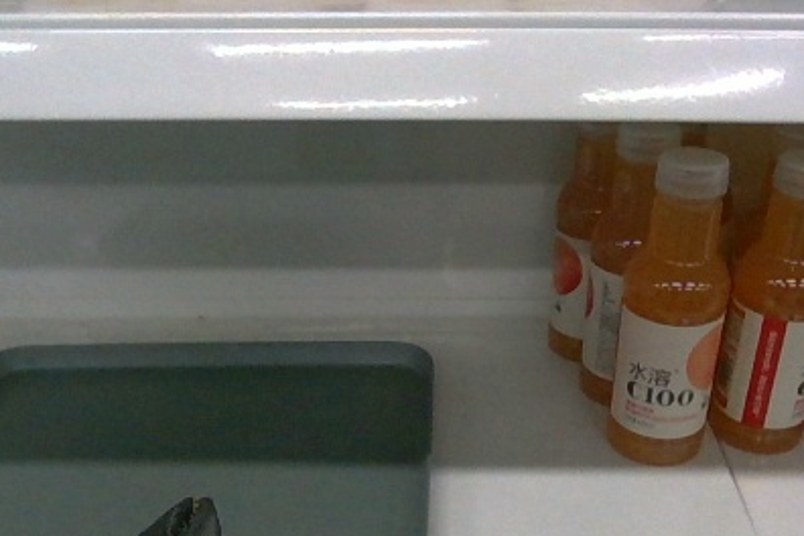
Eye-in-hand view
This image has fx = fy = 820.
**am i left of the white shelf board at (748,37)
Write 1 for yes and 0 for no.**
1

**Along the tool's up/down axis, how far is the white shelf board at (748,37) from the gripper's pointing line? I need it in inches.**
0.9 up

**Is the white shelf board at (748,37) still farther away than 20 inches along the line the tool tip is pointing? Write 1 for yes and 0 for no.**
0

